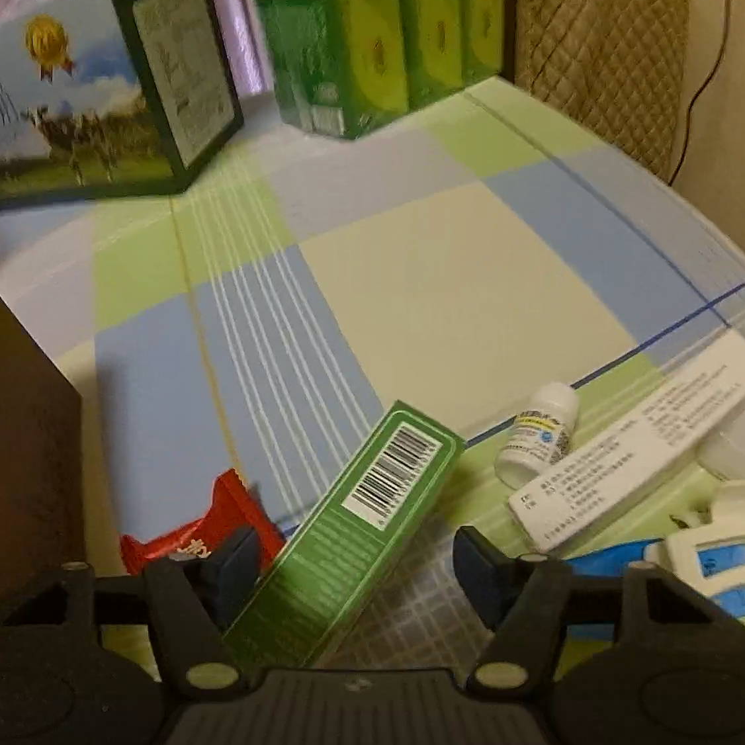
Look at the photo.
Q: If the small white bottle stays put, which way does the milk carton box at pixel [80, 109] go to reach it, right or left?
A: right
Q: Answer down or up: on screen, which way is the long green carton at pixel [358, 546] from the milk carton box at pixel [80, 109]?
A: down
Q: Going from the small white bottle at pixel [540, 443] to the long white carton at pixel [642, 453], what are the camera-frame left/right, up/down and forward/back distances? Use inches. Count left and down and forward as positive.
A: [-1.1, 0.1, -1.4]
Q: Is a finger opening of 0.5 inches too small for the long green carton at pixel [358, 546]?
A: yes
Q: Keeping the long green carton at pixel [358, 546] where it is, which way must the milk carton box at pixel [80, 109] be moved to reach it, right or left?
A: right
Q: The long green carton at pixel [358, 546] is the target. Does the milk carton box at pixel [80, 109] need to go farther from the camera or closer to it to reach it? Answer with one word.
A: closer
